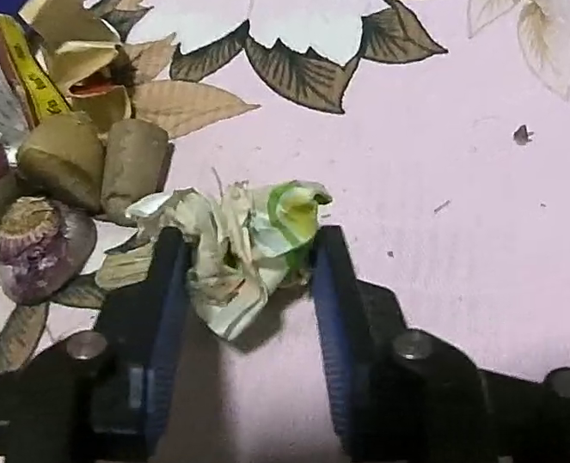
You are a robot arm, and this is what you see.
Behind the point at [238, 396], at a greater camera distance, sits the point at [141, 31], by 0.072m.
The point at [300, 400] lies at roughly 0.114m from the camera.
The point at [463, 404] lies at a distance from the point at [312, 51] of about 0.125m.
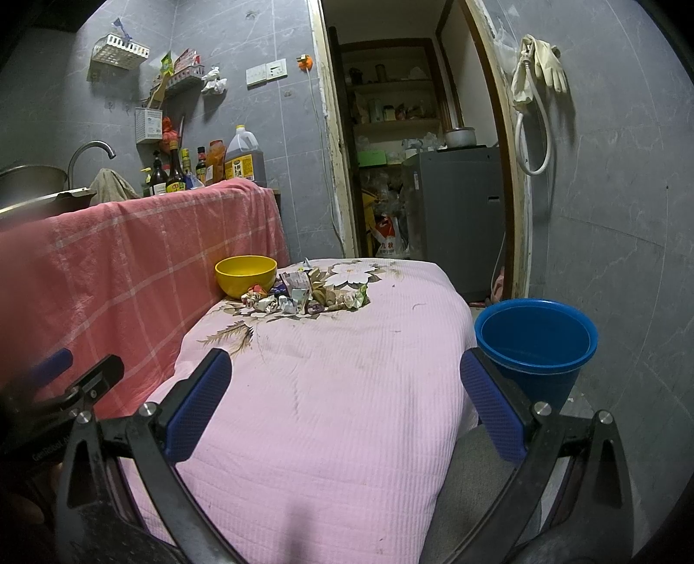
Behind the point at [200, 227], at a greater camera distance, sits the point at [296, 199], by 0.467m.
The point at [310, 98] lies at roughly 0.833m from the camera.
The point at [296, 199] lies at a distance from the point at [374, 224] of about 0.995m.
